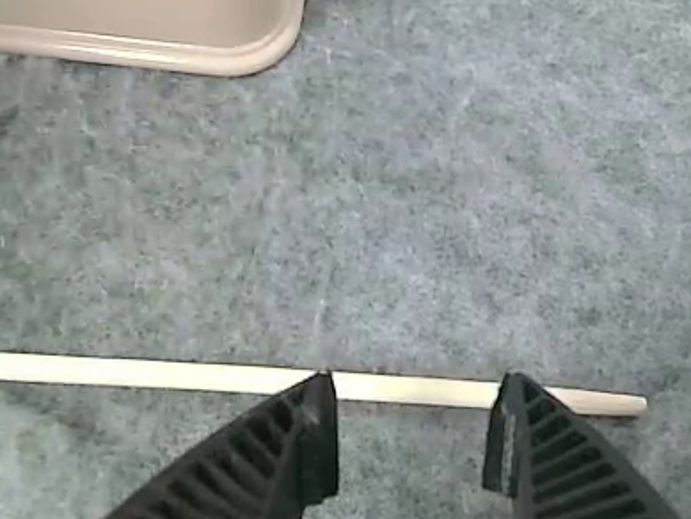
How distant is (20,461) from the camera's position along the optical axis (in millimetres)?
169

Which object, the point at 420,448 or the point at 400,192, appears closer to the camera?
the point at 420,448

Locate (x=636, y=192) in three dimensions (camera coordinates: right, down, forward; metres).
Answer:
(0.073, -0.017, 0.196)

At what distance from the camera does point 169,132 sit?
20.2cm

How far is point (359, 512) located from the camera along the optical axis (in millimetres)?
166

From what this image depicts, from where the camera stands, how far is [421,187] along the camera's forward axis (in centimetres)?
19.7

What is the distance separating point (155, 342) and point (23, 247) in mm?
39

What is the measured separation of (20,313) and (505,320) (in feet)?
0.356

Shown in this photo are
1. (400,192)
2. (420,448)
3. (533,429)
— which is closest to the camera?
(533,429)

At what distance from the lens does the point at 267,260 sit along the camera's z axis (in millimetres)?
189

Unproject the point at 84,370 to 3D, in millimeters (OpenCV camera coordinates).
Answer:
(-56, 24, 177)

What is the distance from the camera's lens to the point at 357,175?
0.198 m

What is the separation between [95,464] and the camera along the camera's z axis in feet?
0.554

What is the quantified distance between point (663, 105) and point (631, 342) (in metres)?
0.068

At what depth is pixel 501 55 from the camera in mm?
213

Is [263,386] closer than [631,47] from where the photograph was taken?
Yes

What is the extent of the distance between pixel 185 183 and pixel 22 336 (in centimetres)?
5.0

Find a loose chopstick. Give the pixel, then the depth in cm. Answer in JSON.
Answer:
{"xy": [128, 370], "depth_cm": 17.7}
